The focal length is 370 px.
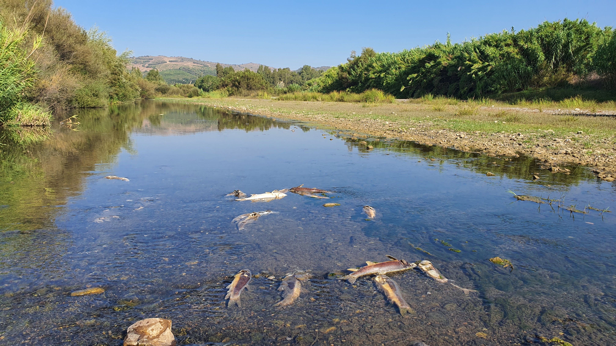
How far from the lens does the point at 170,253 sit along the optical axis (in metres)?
3.35

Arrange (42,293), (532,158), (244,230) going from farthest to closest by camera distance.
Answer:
(532,158), (244,230), (42,293)

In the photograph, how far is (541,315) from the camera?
98.9 inches

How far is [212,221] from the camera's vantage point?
13.8ft

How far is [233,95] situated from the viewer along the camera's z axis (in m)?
61.0

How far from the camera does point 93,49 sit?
28.9 meters

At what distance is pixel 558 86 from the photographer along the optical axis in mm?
23109

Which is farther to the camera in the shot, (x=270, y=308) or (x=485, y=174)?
(x=485, y=174)

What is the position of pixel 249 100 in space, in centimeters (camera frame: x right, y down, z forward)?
(-751, -922, 4756)

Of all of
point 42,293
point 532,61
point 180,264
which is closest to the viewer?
point 42,293

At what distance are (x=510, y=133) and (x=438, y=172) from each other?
5454mm

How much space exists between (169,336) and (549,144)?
9.62 metres

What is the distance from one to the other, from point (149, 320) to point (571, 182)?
21.1 ft

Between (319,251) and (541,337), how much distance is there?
181 centimetres

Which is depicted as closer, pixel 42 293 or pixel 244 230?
pixel 42 293

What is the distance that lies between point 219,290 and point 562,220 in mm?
3964

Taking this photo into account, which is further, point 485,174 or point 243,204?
point 485,174

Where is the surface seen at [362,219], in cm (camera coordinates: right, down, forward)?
(64, 54, 431)

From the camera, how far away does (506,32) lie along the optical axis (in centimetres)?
2661

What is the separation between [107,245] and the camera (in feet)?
11.4

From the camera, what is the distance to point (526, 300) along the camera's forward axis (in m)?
2.70

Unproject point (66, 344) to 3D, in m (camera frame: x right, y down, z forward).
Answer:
(-1.39, 0.99, 2.14)

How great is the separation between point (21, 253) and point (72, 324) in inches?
55.6
